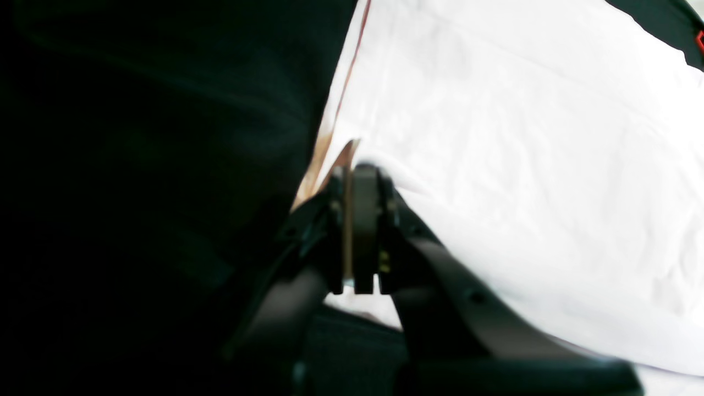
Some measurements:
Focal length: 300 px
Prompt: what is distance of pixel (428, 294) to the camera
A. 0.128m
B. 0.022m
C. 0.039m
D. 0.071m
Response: D

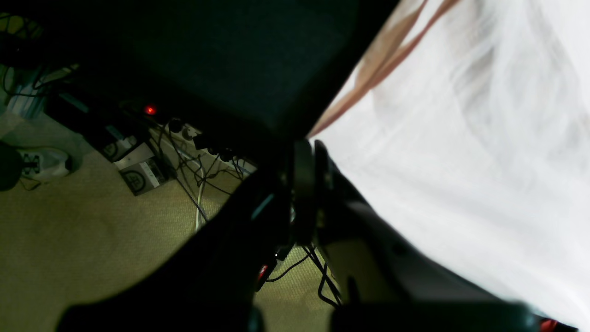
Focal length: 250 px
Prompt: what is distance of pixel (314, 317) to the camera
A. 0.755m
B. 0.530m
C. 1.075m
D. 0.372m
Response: C

